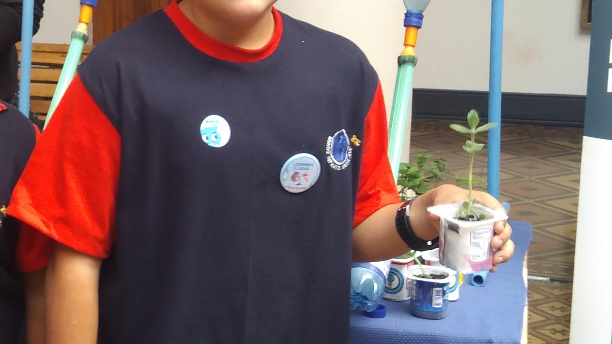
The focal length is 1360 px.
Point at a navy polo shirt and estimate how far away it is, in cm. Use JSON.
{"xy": [218, 248], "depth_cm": 135.0}
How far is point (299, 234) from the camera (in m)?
1.370
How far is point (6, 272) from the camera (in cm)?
143.9
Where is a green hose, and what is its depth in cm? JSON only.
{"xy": [402, 108], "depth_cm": 174.6}
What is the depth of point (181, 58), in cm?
136.6
